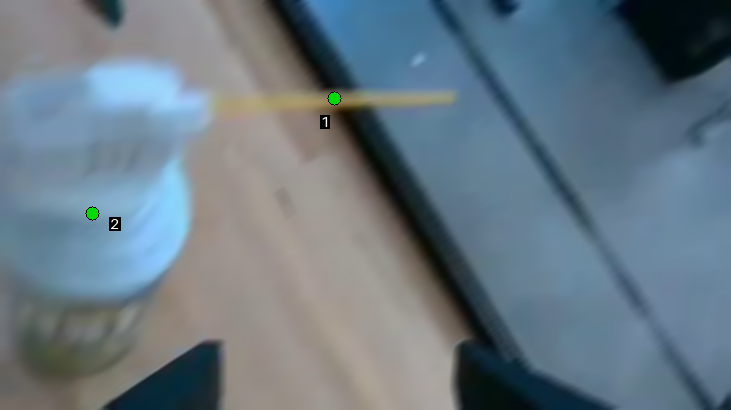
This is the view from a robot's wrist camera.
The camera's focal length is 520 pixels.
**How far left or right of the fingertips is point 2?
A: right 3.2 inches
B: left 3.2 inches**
B: left 3.2 inches

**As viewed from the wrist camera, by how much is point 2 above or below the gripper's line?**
up 0.6 inches

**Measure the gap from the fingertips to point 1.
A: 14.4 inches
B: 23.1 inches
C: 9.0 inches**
A: 14.4 inches

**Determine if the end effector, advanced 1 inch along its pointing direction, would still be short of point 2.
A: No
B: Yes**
B: Yes

